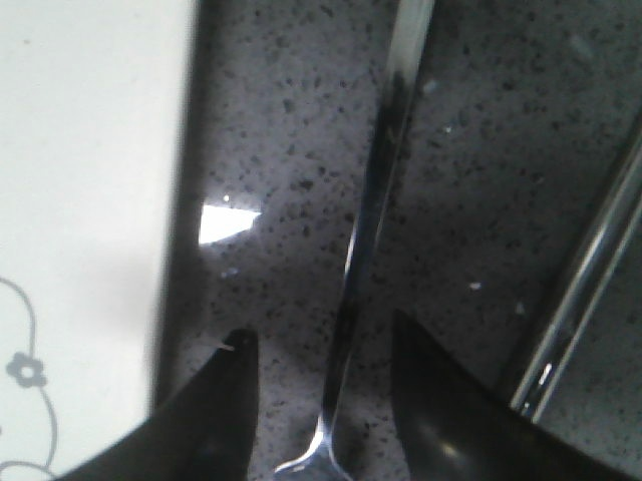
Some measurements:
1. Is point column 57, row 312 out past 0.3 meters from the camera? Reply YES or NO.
NO
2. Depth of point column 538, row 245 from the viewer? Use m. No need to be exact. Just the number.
0.13
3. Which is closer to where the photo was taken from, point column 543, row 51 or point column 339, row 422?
point column 543, row 51
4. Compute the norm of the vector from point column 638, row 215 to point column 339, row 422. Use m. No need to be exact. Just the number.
0.10
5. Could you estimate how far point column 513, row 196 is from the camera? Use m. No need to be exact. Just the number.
0.13
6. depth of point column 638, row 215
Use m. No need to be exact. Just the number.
0.13
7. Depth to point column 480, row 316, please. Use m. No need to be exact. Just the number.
0.14
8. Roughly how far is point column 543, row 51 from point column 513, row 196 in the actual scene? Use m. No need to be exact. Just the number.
0.04
